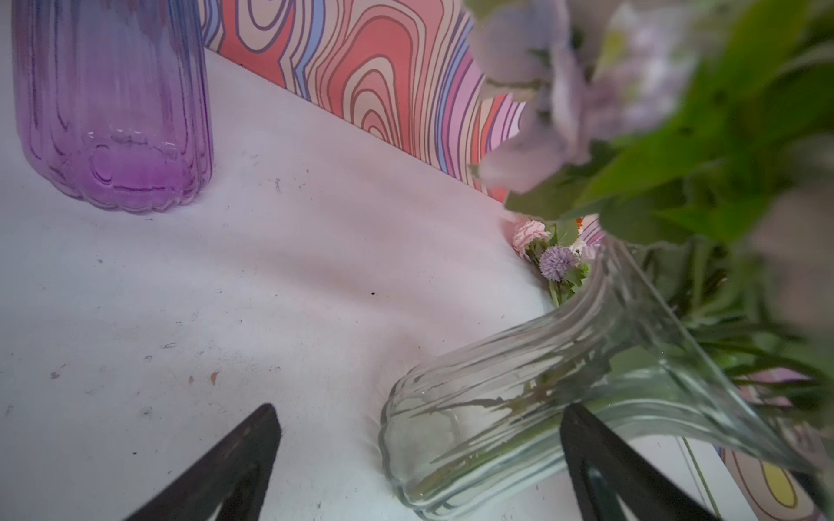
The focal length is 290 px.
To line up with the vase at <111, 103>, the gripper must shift left.
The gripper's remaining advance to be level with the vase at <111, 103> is 12.9 centimetres.
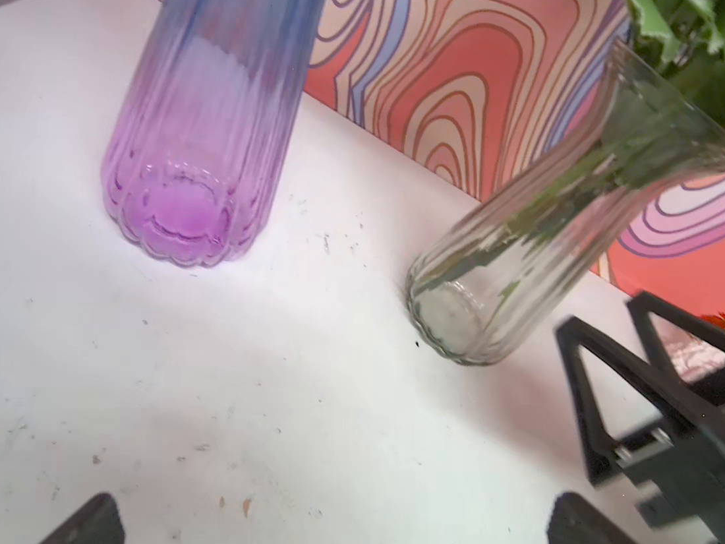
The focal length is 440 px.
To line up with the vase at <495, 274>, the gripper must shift right.
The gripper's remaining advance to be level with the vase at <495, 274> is 21.3 centimetres.
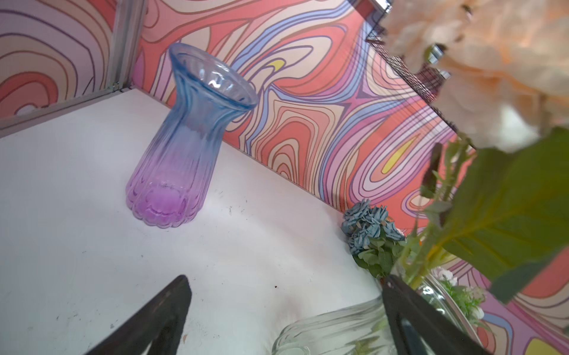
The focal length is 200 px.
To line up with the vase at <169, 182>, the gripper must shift left.
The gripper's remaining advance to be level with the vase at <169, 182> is 15.7 centimetres.
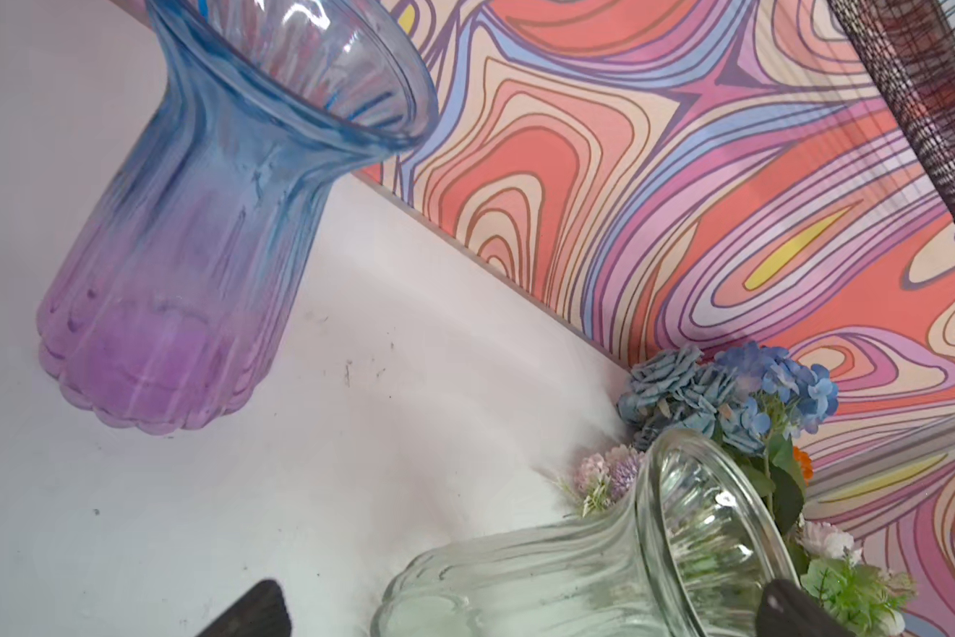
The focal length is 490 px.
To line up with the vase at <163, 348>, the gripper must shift left.
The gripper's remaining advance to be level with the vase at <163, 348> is 12.9 centimetres.
